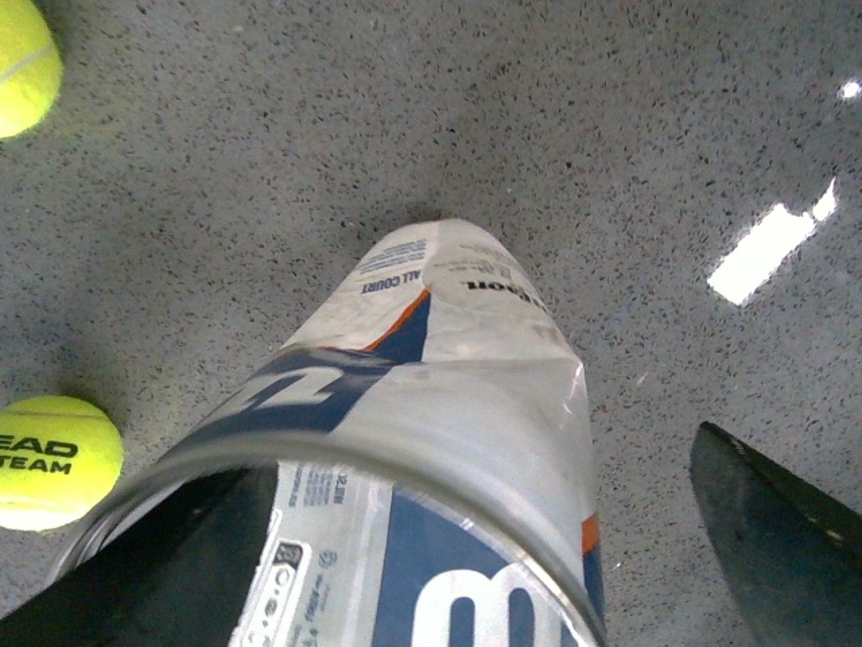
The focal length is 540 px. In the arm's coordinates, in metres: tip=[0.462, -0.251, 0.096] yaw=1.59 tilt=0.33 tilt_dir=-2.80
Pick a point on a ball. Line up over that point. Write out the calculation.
Ball: at (61, 445)
Going straight down, the gripper lands at: (477, 444)
Offset right in the image ≈ -0.196 m
Offset up in the image ≈ -0.070 m
Image right, in the arm's axes = (cos(yaw), sin(yaw)) = (cos(1.59), sin(1.59)) = (-0.019, 1.000)
Image up, in the arm's axes = (-sin(yaw), cos(yaw)) = (-1.000, -0.019)
Move = offset right · image right + offset up · image up = -0.196 · (-0.019, 1.000) + (-0.070) · (-1.000, -0.019) = (0.074, -0.195) m
New position = tip + move = (0.462, -0.251) + (0.074, -0.195) = (0.536, -0.446) m
Length of the move = √(0.074² + (-0.195)²) = 0.209 m
Lined up before the move (within 0.02 m)? 0.209 ≥ 0.02, so no
